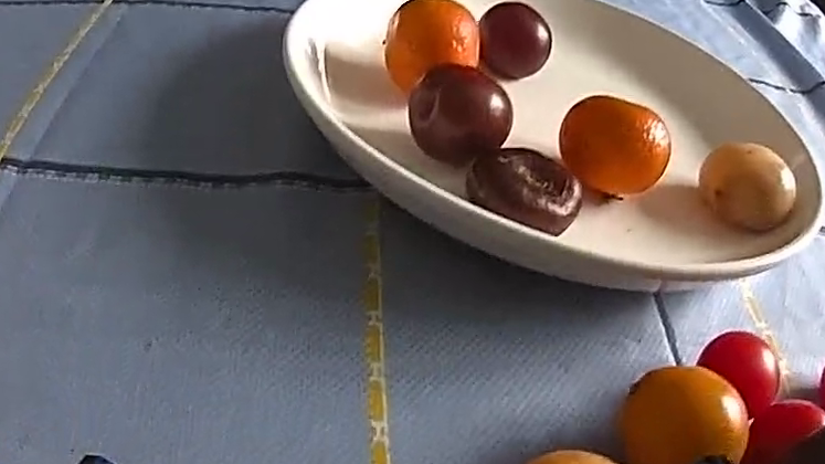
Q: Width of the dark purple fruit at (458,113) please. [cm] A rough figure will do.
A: 4 centimetres, roughly.
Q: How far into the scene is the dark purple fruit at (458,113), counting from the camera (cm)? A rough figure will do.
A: Estimated at 25 centimetres.
